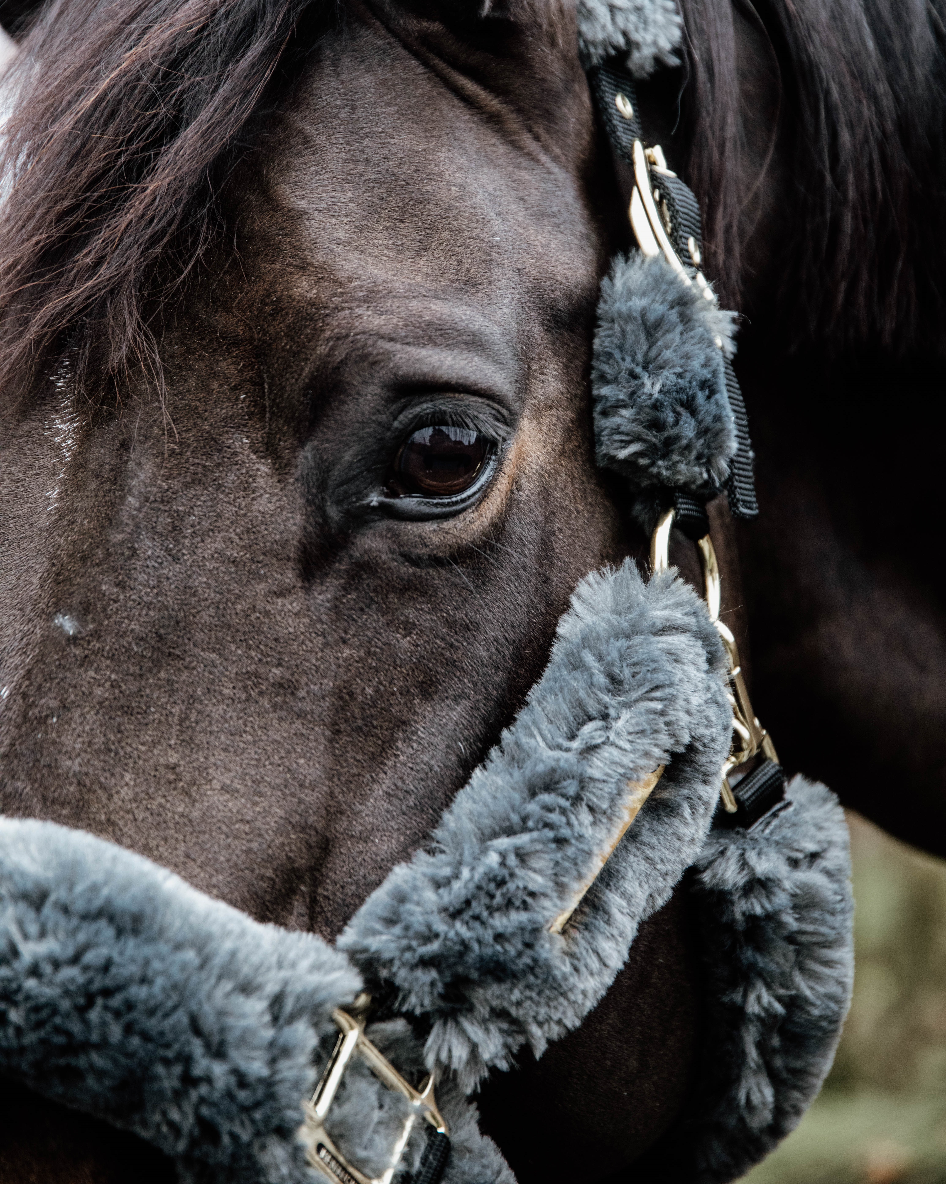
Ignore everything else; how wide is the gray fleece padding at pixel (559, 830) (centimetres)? 7.9 centimetres
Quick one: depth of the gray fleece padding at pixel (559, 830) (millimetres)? 551 millimetres
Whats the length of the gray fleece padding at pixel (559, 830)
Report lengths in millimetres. 185 millimetres
